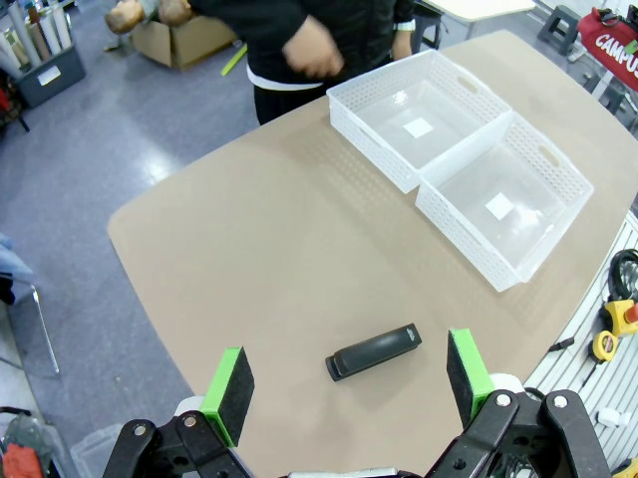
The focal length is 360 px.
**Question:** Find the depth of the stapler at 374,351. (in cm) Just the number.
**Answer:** 41.3

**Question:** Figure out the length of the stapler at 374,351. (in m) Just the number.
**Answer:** 0.120

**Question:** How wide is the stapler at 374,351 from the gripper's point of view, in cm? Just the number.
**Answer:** 3.2

